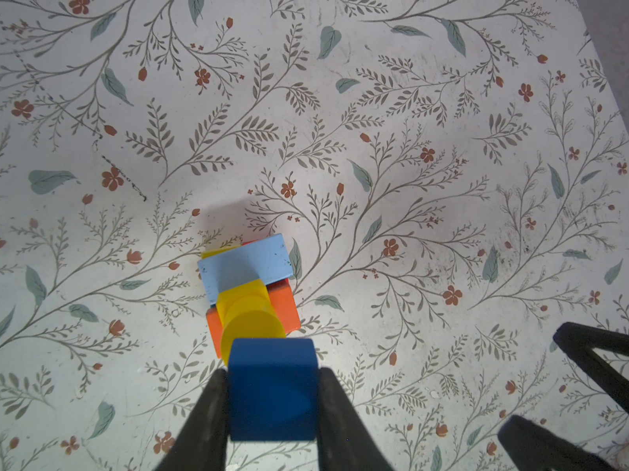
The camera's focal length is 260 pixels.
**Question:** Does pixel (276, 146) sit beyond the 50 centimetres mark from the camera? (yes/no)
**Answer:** no

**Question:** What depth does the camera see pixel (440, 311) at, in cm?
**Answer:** I'd estimate 26.9 centimetres.

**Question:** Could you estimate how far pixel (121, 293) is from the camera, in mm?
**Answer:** Somewhere near 190 millimetres.

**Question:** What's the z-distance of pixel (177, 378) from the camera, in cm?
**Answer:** 20.1 centimetres.

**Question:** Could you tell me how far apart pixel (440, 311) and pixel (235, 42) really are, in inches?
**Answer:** 11.5 inches

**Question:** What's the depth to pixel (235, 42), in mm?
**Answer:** Roughly 219 millimetres from the viewpoint.

